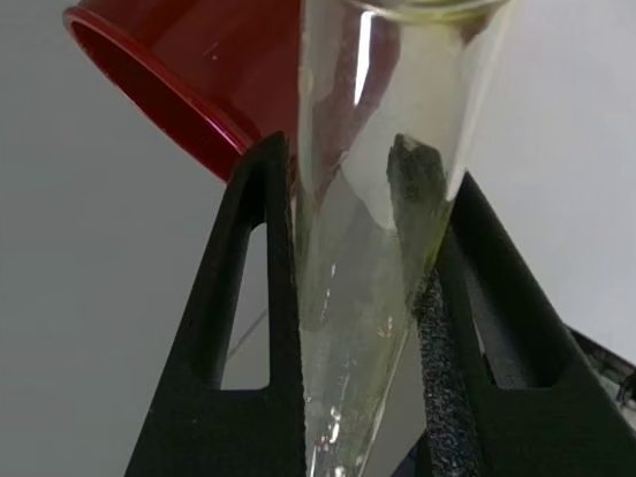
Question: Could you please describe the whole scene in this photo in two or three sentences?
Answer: Two black gripper jaws reach up from the bottom of the photo, with a clear, tapered object between them. Behind them, towards the upper left, is a shiny dark red object that looks like a cup. The background is mostly plain grey and white.

Question: which one closer to camera, the surface at [596, 316] or the surface at [567, 462]?
Answer: surface at [567, 462]

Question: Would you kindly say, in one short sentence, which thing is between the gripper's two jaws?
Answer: A clear, tapered, tube-like object is between the two jaws.

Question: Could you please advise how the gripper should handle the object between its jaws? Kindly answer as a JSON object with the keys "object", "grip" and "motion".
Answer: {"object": "clear tapered object", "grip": "gentle but secure, since it may be fragile or slippery", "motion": "slow and smooth, avoiding bumps against nearby things"}

Question: Camera-to-dark red cup near [213, 29] range? I need it in inches.
Answer: 6.8

